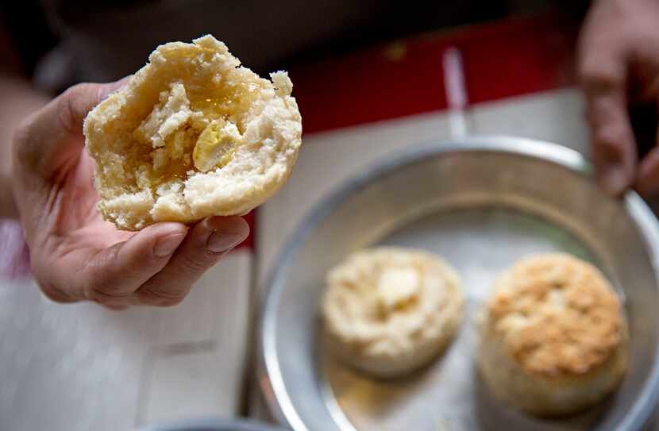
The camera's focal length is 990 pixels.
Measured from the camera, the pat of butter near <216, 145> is 326mm away.
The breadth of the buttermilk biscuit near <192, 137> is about 71mm.
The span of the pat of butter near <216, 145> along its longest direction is 19mm.
